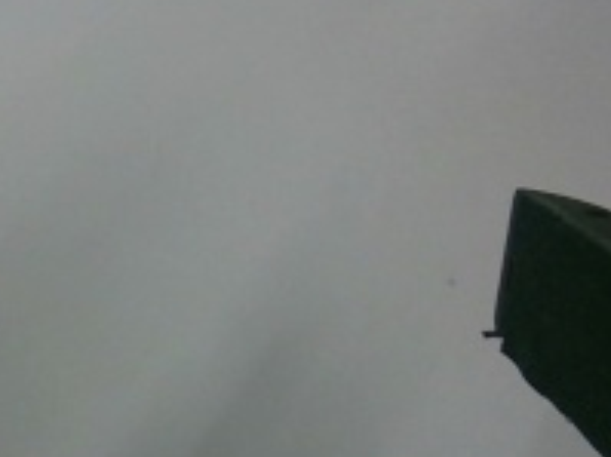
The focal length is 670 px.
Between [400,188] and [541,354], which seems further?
[400,188]

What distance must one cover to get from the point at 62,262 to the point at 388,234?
9.7cm

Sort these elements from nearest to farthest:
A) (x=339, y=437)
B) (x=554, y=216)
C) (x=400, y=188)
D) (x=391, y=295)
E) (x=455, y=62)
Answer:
1. (x=554, y=216)
2. (x=339, y=437)
3. (x=391, y=295)
4. (x=400, y=188)
5. (x=455, y=62)

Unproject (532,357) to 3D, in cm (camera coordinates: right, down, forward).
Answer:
(3.1, 1.8, 10.1)

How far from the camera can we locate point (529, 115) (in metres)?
0.241

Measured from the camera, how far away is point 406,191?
0.217 metres

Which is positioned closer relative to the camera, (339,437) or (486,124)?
(339,437)

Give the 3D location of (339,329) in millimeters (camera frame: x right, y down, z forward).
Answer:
(8, 27, 187)

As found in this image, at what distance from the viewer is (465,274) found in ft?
0.660

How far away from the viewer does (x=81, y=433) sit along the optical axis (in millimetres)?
162

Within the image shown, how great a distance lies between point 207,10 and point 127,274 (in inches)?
4.92

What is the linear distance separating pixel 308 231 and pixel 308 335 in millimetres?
34

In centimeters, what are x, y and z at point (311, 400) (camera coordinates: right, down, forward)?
(0.1, 4.3, 17.5)

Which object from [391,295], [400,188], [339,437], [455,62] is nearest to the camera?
[339,437]

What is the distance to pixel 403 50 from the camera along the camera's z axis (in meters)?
0.255

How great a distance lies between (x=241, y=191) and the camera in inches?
8.30

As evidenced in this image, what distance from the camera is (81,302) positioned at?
0.183 meters

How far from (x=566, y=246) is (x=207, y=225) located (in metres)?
0.126

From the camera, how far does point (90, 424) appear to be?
16.4 cm

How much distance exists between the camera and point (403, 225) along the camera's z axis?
209 mm

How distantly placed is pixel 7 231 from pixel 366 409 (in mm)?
116

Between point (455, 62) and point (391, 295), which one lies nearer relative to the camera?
point (391, 295)
